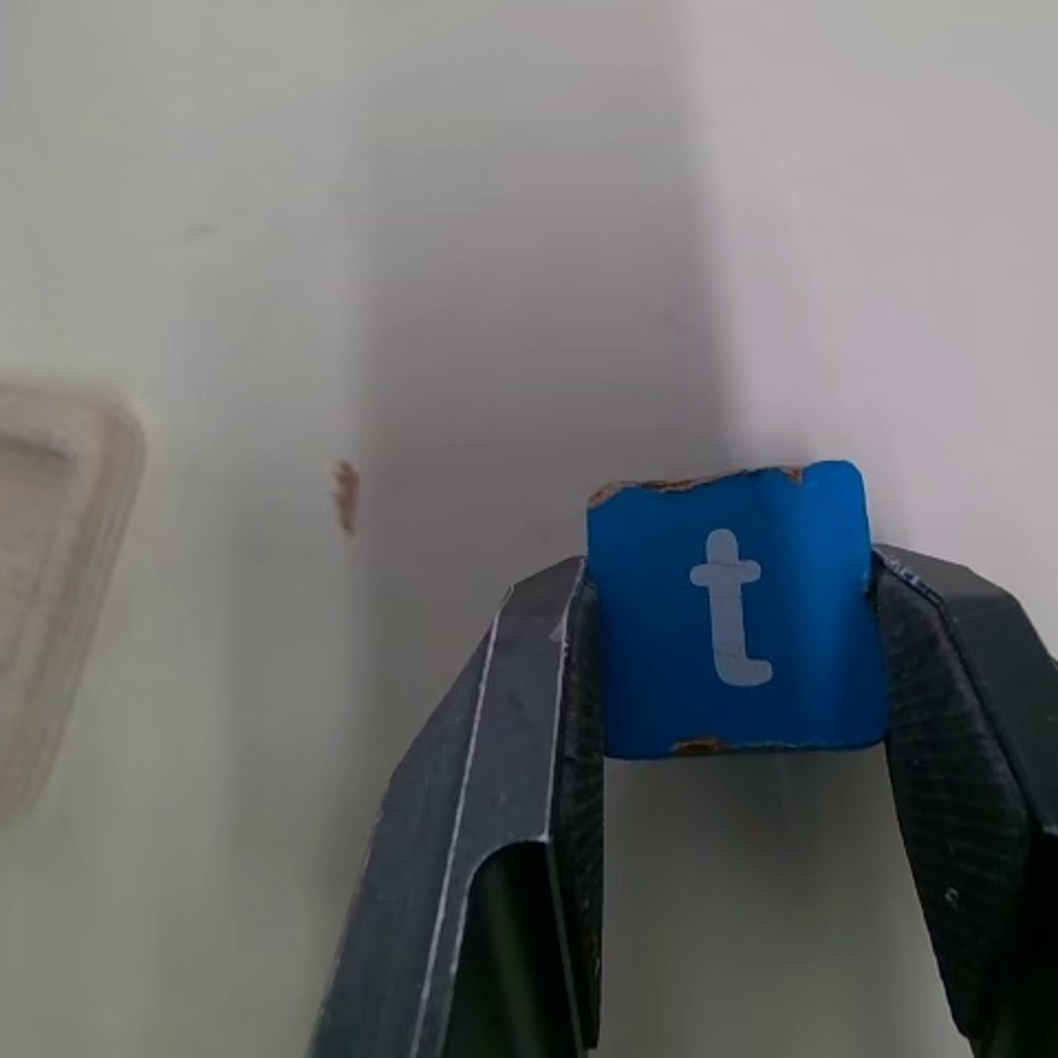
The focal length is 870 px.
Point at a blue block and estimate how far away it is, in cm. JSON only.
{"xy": [737, 622], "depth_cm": 9.4}
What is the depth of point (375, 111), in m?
0.138
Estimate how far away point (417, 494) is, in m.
0.120
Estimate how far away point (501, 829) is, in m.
0.061
